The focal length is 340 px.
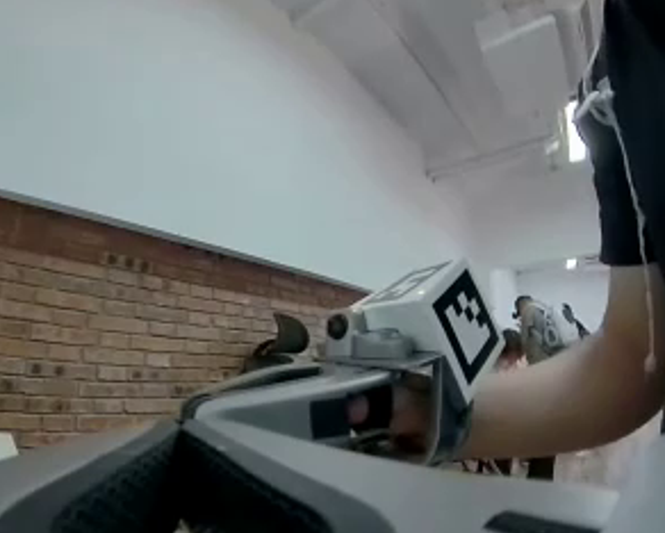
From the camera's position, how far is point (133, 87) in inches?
39.02

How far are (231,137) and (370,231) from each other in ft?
4.022

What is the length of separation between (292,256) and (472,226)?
165.33 inches

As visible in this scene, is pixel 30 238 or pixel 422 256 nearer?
pixel 30 238

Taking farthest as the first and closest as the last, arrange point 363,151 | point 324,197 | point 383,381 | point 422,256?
point 422,256, point 363,151, point 324,197, point 383,381

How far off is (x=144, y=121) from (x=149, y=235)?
0.426 meters

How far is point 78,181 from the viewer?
2.646 ft

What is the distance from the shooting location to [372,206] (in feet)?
8.008

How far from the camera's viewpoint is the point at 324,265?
1.870 meters

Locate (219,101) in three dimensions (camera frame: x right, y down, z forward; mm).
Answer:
(-439, -723, 1349)

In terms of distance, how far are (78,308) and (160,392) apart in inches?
17.94

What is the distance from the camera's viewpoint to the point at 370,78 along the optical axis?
271.0 centimetres

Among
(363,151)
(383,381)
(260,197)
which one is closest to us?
(383,381)

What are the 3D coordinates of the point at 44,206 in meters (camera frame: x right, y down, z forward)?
(-0.803, -0.184, 0.736)

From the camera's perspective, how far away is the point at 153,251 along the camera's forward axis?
1148 millimetres

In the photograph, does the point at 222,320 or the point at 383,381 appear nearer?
the point at 383,381

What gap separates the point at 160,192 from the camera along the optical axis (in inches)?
41.72

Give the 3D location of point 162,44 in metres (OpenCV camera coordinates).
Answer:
(-0.603, -0.916, 1.119)

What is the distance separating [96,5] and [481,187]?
500.1cm

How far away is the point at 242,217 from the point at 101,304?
67.5cm

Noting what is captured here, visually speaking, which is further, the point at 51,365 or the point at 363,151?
the point at 363,151

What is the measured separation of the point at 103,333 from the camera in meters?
0.947

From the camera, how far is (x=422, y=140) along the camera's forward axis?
143.91 inches
